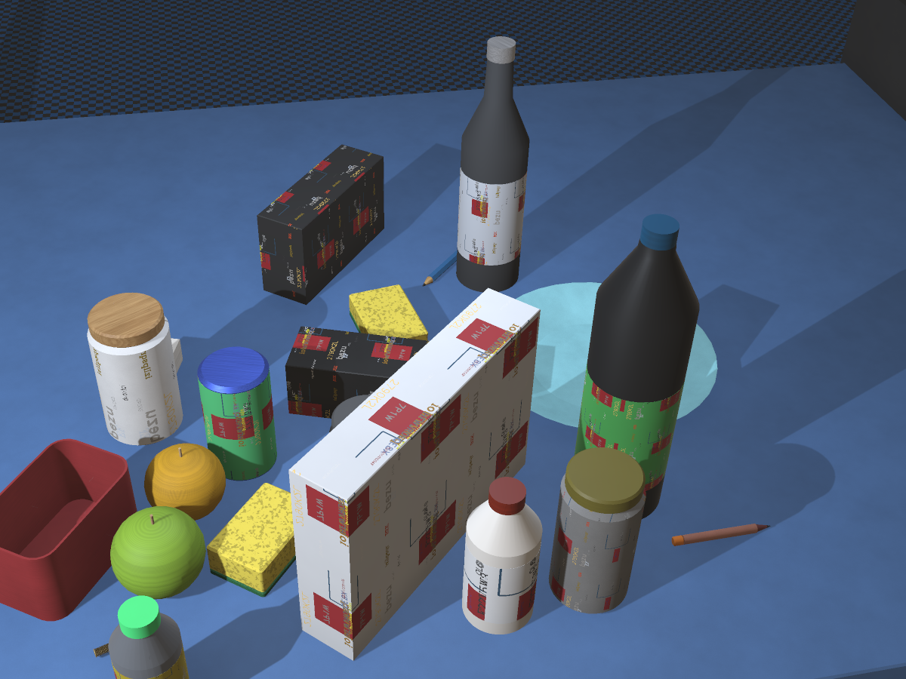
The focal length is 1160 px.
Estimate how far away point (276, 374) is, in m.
1.252
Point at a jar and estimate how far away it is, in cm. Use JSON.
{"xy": [596, 529], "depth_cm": 94.3}
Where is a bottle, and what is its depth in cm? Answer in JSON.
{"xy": [146, 643], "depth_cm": 86.4}
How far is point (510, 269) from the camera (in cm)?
136.9
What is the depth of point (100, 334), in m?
1.074
